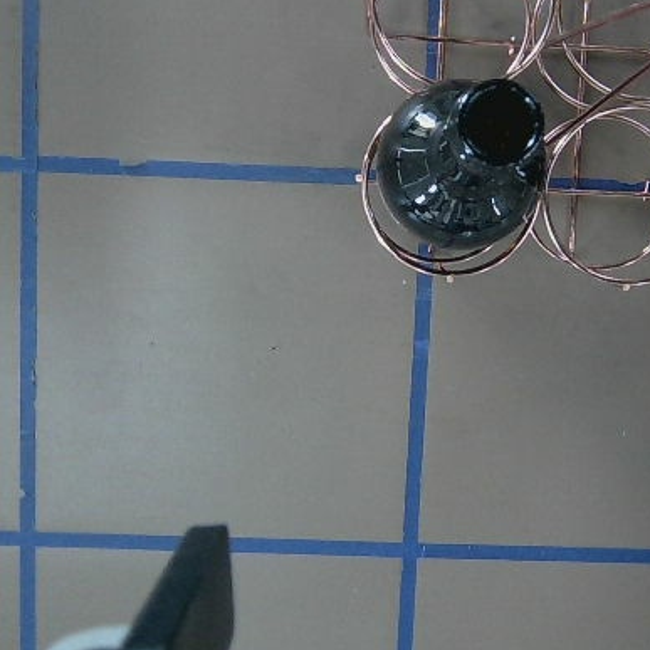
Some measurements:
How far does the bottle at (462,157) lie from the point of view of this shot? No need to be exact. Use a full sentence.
The depth of the bottle at (462,157) is 23 centimetres.
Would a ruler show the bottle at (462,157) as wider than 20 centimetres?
No
